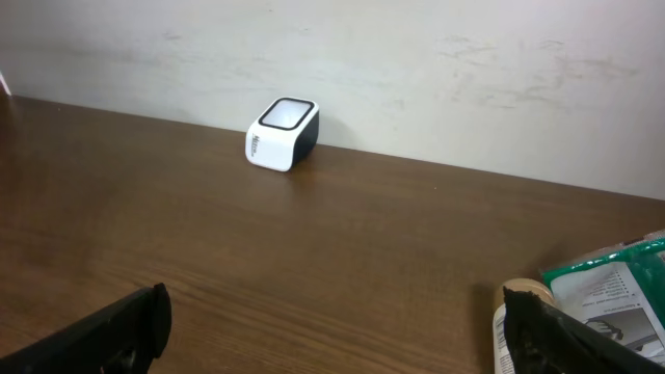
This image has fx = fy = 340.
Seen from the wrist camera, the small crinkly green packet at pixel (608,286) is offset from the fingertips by twenty-four centimetres to the right.
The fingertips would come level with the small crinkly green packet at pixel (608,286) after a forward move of sixteen centimetres.
